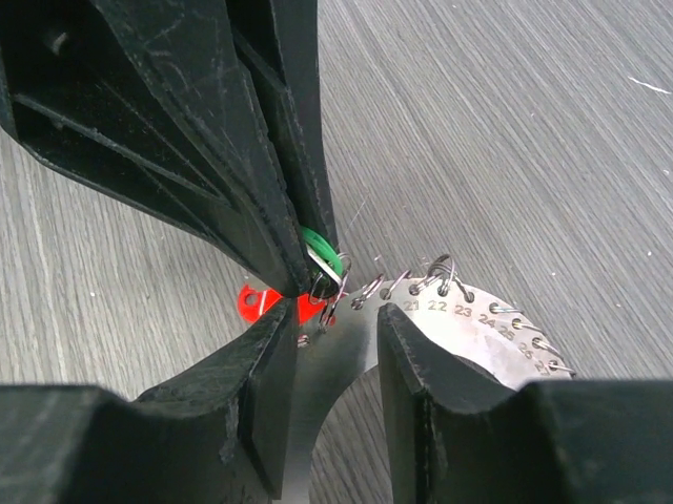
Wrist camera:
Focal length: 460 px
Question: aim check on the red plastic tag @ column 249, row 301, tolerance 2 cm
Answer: Nope

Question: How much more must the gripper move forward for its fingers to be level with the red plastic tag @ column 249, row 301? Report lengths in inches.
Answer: Approx. 1.2 in

